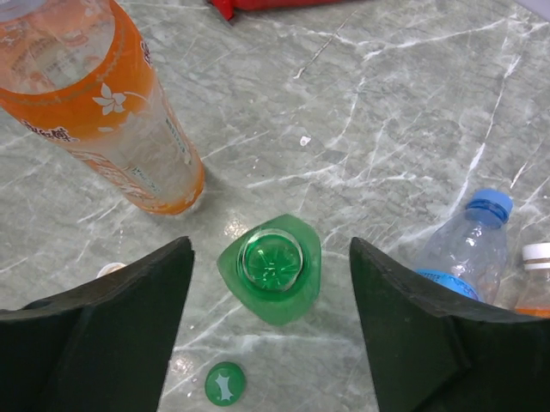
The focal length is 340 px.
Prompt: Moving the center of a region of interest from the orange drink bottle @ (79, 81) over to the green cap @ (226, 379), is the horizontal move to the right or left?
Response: right

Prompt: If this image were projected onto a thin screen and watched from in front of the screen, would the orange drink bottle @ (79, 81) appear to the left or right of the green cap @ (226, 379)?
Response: left

